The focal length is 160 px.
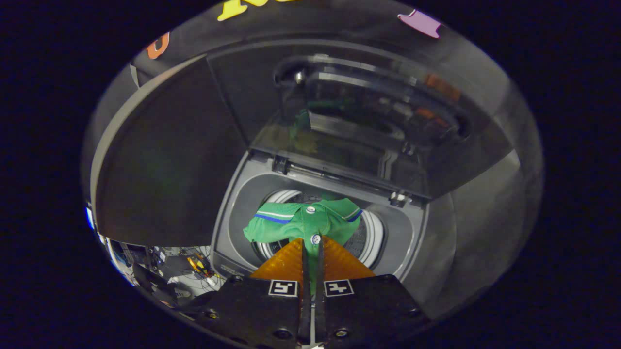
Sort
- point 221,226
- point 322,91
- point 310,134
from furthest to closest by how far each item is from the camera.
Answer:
point 221,226, point 310,134, point 322,91

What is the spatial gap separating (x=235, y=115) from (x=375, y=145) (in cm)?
22.4

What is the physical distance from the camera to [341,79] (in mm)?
118

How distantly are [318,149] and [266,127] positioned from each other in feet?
0.297

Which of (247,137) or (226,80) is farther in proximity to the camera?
(247,137)

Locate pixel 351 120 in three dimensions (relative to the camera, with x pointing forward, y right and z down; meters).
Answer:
(0.164, 0.042, -0.073)

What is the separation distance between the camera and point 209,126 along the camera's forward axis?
21.3 cm

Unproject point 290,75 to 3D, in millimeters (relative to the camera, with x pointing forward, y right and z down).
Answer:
(127, -25, -119)

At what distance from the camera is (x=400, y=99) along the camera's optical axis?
0.377ft

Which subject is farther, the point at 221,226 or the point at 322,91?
the point at 221,226

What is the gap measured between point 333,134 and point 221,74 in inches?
7.26

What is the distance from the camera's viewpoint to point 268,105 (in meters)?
0.179

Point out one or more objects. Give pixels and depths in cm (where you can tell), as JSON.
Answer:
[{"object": "polo shirt", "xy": [302, 222]}, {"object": "drum", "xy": [374, 233]}, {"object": "lid", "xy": [349, 121], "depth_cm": 16.6}, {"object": "washing machine", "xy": [233, 228], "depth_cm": 25.0}]

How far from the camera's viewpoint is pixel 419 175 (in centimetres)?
20.5

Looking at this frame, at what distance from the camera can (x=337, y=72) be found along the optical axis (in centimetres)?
11.1

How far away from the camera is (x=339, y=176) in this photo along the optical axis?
273 mm

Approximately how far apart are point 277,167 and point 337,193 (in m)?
0.124

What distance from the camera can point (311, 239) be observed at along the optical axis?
133mm
